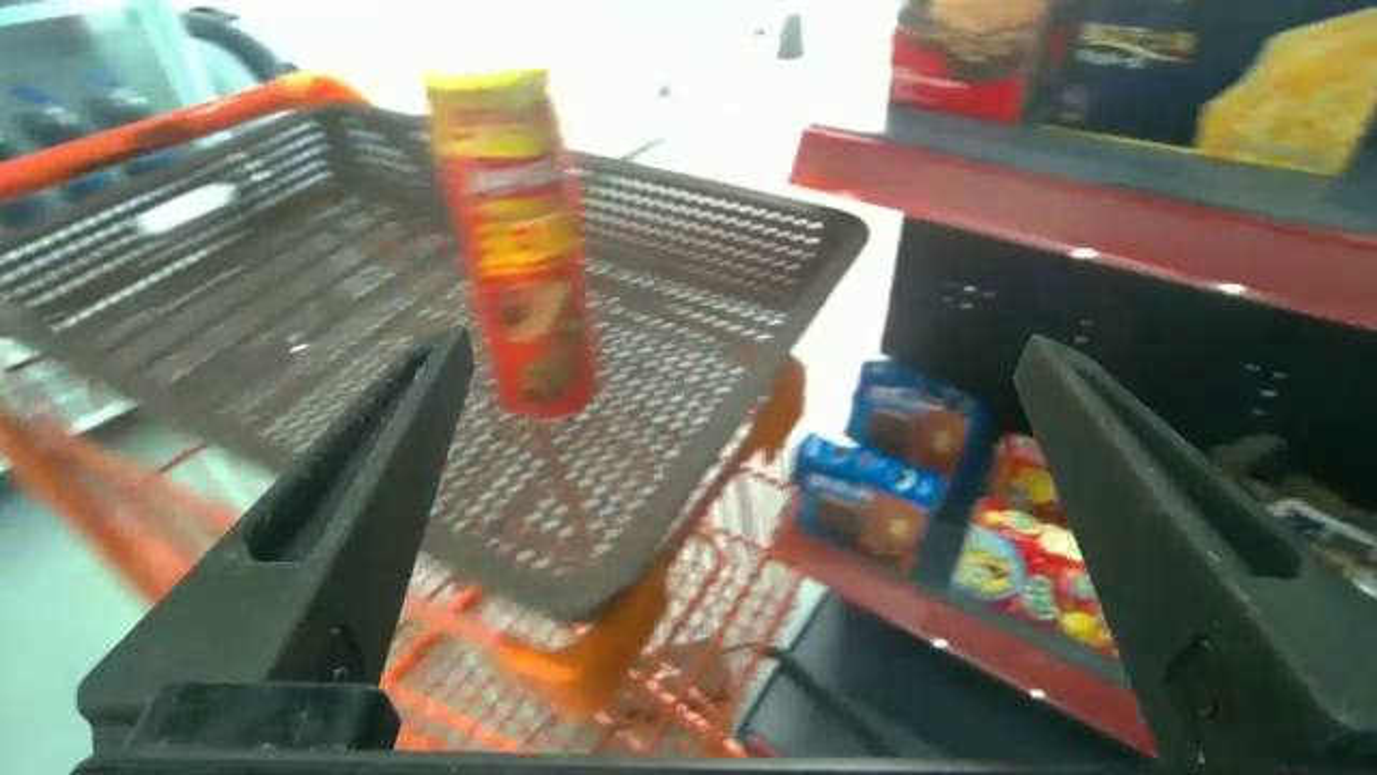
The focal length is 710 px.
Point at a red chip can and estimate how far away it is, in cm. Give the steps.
Position in the image: (513, 237)
Edge pixels: (463, 254), (582, 224)
Size in pixels = √((582 - 463)² + (254 - 224)²) = 123 px
True size ≈ 6.2 cm
Distance from the camera = focal length · true size / size in pixels = 710 · 6.2 / 123 = 35.8 cm
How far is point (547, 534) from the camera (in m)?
0.38
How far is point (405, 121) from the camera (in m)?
0.61
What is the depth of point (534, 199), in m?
0.34
